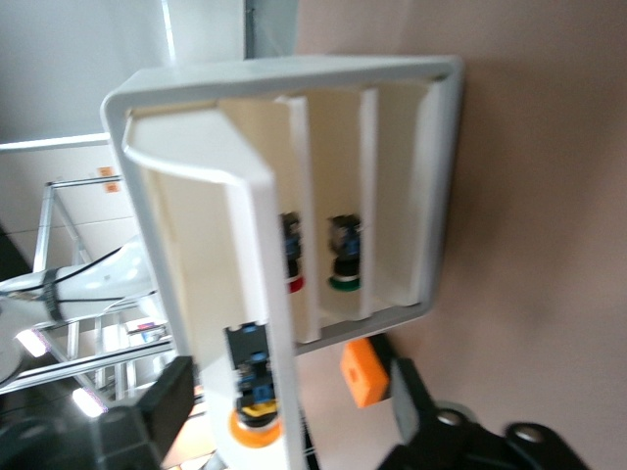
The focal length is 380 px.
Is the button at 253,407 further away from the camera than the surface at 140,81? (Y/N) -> N
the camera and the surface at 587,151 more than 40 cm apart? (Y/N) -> N
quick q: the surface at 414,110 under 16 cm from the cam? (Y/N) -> N
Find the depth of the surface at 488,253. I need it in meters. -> about 0.35 m
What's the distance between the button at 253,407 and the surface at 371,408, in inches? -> about 21 in
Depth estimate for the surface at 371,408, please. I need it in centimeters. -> about 71 cm
